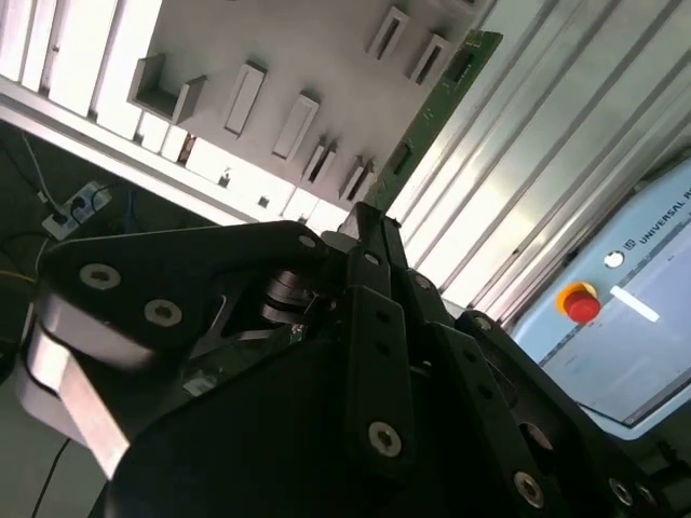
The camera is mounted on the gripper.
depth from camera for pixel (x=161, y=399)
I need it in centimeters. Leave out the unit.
7.0
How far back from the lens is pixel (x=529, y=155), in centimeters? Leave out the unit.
37.3
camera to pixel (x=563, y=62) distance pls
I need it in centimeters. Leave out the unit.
33.7
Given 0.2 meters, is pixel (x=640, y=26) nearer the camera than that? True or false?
false
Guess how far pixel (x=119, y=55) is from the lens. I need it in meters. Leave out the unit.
0.335
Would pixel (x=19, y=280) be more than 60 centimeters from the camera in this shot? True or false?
true
